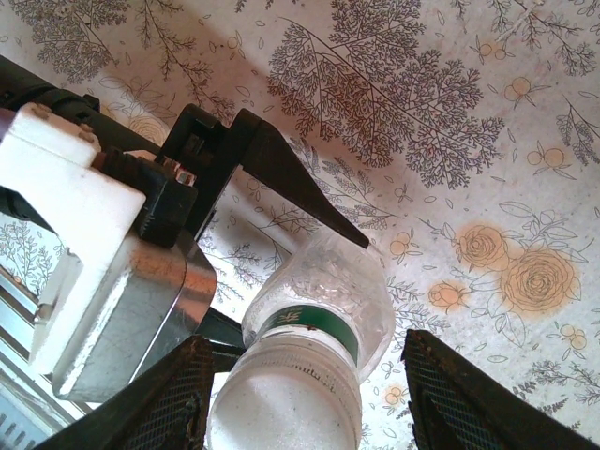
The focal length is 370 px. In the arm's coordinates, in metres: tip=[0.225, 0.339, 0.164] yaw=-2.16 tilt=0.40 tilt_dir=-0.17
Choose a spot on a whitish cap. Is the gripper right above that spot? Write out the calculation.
Whitish cap: at (292, 403)
Going straight down, the gripper lands at: (312, 342)
Offset right in the picture: about -0.004 m
Offset up in the picture: about -0.011 m
Picture right, in the arm's axes = (cos(yaw), sin(yaw)) = (cos(-2.16), sin(-2.16)) = (-0.556, -0.831)
Picture up, in the arm's axes = (-sin(yaw), cos(yaw)) = (0.831, -0.556)
Move = offset right * picture right + offset up * picture up = -0.004 * (-0.556, -0.831) + (-0.011) * (0.831, -0.556) = (-0.007, 0.009) m
New position = tip + move = (0.225, 0.339) + (-0.007, 0.009) = (0.218, 0.348) m
Length of the move = sqrt((-0.007)^2 + 0.009^2) = 0.011 m
Lined up (within 0.02 m)? 0.011 < 0.02, so yes
